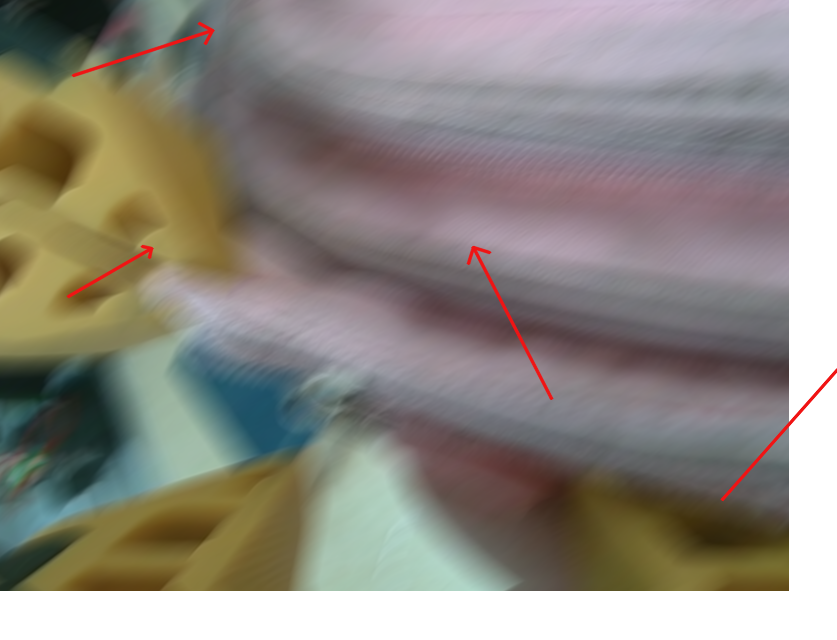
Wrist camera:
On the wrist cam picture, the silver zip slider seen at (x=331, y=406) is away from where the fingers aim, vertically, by 18mm up.
